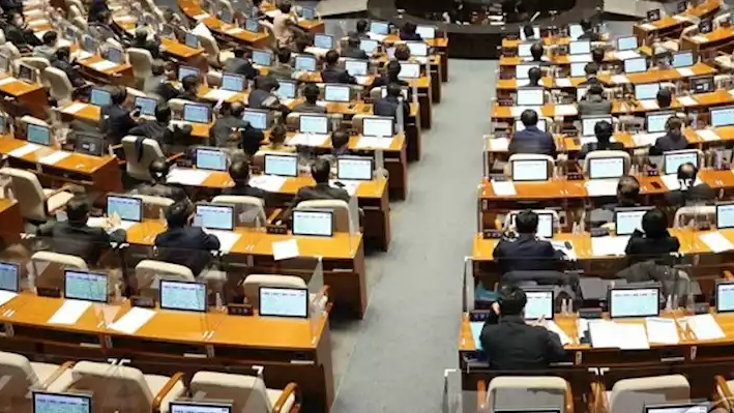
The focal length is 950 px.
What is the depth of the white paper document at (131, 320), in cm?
668.4
